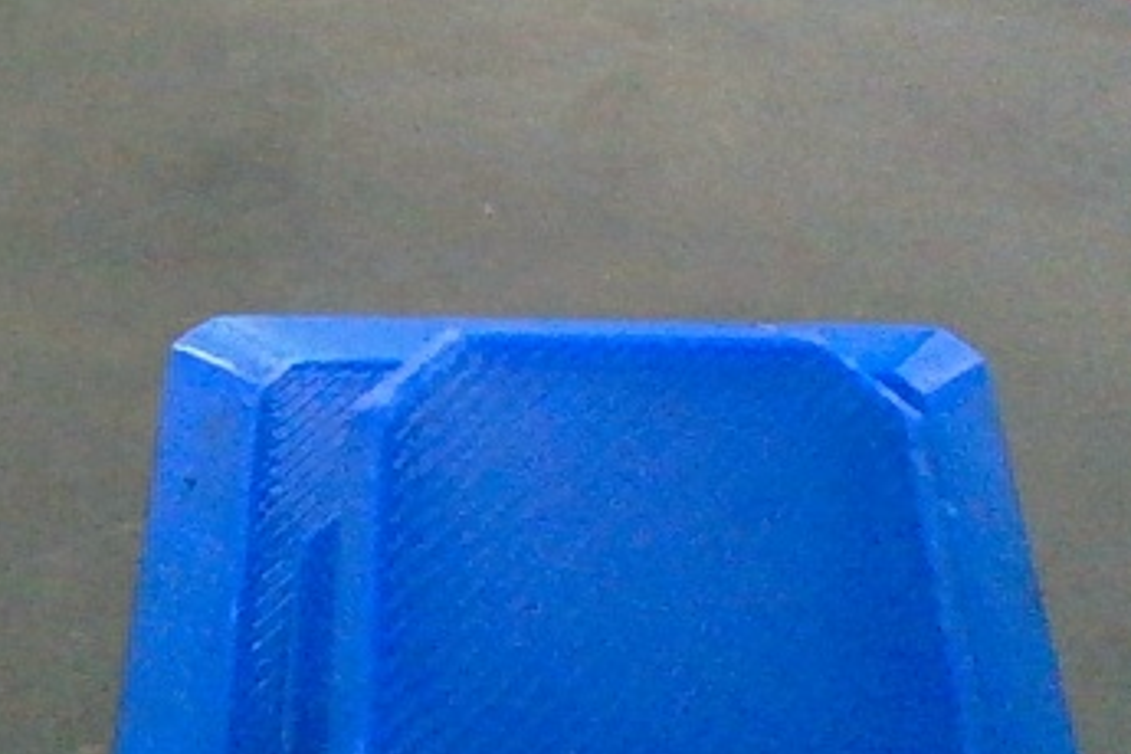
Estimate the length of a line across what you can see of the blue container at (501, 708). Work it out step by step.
True span ≈ 4.7 cm
Edges: (122, 708), (1063, 708)
Apparent span = 1063 - 122 = 941 px
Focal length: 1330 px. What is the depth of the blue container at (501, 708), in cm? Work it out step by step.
Depth = focal length * true span / apparent span = 1330 * 4.7 / 941 = 6.6 cm
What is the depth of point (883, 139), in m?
0.79
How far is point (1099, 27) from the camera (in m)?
1.02
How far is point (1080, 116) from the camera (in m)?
0.85
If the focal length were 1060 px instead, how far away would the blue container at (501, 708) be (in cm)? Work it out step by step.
Depth = focal length * true span / apparent span = 1060 * 4.7 / 941 = 5.3 cm
